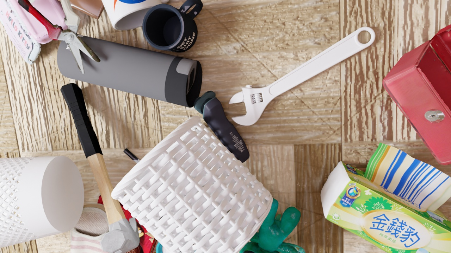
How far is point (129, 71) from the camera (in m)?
0.53
